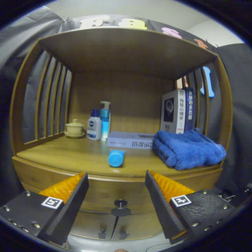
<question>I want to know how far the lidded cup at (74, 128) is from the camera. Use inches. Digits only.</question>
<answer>17.4</answer>
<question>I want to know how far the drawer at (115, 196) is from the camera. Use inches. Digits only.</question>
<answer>7.1</answer>
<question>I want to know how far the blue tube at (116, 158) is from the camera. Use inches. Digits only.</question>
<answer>8.8</answer>
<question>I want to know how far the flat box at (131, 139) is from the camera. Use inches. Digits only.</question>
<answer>15.4</answer>
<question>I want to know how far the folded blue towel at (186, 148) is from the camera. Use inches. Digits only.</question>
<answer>8.7</answer>
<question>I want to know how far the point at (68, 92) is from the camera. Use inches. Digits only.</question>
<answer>19.6</answer>
